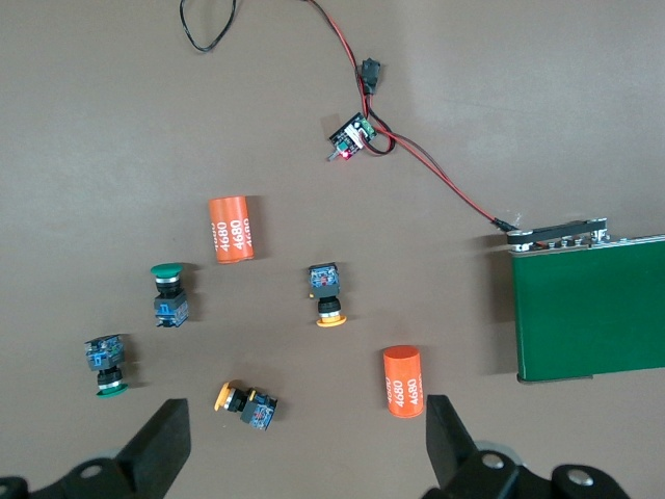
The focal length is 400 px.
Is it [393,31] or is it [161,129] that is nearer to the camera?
[393,31]

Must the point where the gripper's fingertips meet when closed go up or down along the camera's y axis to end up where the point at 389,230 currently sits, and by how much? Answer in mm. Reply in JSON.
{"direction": "up", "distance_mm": 93}

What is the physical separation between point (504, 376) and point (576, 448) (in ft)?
0.48

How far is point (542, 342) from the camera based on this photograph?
46.1 centimetres

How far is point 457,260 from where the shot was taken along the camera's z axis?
20.45 inches

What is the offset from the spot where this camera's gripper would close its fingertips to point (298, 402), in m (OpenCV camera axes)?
(-0.042, 0.146, 0.399)

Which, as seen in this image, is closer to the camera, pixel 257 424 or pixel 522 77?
pixel 522 77

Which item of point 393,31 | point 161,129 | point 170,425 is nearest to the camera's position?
point 170,425

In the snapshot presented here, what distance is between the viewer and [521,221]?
19.95 inches

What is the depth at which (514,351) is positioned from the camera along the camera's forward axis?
0.54 metres

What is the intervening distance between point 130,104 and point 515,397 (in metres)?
0.64

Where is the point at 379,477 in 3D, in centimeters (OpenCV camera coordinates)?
(6.3, 32.1, 57.5)

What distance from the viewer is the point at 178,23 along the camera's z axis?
1.602 feet

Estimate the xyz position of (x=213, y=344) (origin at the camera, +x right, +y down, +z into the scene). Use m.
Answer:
(-0.169, 0.125, 0.556)

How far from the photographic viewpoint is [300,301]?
21.26 inches

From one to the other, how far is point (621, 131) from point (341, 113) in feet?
1.12

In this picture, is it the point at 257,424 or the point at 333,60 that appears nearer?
the point at 333,60

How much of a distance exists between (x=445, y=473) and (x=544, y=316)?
393 millimetres

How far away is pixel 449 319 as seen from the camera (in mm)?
533

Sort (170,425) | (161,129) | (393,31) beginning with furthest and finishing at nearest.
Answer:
1. (161,129)
2. (393,31)
3. (170,425)

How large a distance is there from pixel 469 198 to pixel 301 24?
294 millimetres

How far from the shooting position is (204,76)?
497 millimetres

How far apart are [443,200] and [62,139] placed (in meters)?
0.50

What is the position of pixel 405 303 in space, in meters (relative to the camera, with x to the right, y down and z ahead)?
(0.092, 0.065, 0.533)

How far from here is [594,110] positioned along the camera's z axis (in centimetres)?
48.1

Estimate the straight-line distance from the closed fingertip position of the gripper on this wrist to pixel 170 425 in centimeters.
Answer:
5.5

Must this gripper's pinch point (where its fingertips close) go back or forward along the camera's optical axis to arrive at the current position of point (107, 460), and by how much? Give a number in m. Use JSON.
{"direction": "back", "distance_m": 0.057}
